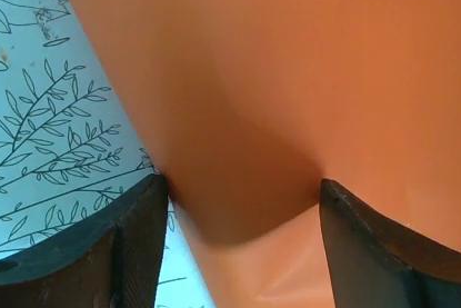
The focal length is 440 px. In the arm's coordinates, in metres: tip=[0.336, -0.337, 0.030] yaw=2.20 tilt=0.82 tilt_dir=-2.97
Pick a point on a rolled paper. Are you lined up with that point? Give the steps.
Rolled paper: pixel (354, 30)
Going straight down, the gripper lands at: (235, 180)
Error right in the image ~ 0.045 m
Error up in the image ~ 0.053 m
Image right, in the arm's axes = (cos(yaw), sin(yaw)) = (cos(2.20), sin(2.20)) = (-0.589, 0.808)
Image up, in the arm's axes = (-sin(yaw), cos(yaw)) = (-0.808, -0.589)
Move = error right * image right + error up * image up = 0.045 * (-0.589, 0.808) + 0.053 * (-0.808, -0.589) = (-0.069, 0.005) m
Goal = tip + move = (0.336, -0.337) + (-0.069, 0.005) = (0.267, -0.332) m
Length of the move = sqrt((-0.069)**2 + 0.005**2) = 0.069 m
Lined up (within 0.02 m)? 0.069 >= 0.02, so no
